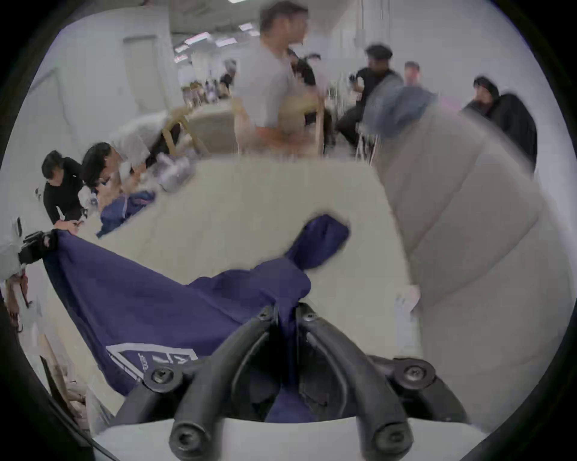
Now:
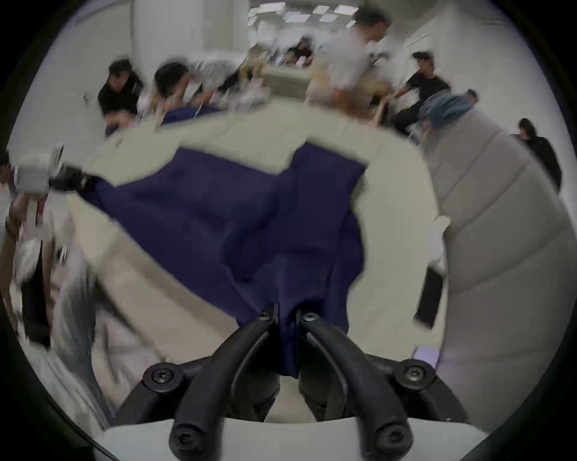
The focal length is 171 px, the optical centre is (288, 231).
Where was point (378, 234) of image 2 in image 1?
hidden
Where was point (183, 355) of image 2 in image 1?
out of view
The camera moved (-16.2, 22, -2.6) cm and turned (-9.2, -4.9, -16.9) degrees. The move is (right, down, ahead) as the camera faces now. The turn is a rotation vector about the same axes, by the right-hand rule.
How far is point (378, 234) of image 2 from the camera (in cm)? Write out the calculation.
In image 1: hidden, so can't triangulate
Depth: about 34.7 cm
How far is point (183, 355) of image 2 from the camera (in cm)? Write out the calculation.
In image 1: out of view, so can't triangulate
Depth: about 20.2 cm
